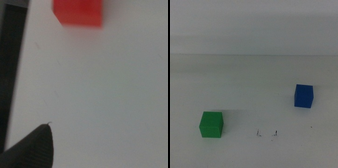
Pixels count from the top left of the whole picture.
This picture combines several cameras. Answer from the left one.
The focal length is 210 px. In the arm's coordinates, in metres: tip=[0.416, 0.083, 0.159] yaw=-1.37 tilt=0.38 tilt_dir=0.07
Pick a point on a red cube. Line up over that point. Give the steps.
Red cube: at (78, 13)
Spot straight below the gripper: (108, 106)
Error right in the picture ≈ -0.028 m
Error up in the picture ≈ 0.106 m
Picture right, in the arm's axes = (cos(yaw), sin(yaw)) = (cos(-1.37), sin(-1.37)) = (0.199, -0.980)
Picture up, in the arm's axes = (-sin(yaw), cos(yaw)) = (0.980, 0.199)
Move = error right · picture right + error up · picture up = -0.028 · (0.199, -0.980) + 0.106 · (0.980, 0.199) = (0.098, 0.049) m
New position = tip + move = (0.416, 0.083) + (0.098, 0.049) = (0.514, 0.132) m
Distance to move = √(0.098² + 0.049²) = 0.110 m
Lined up before moving (within 0.02 m)? 0.110 ≥ 0.02, so no
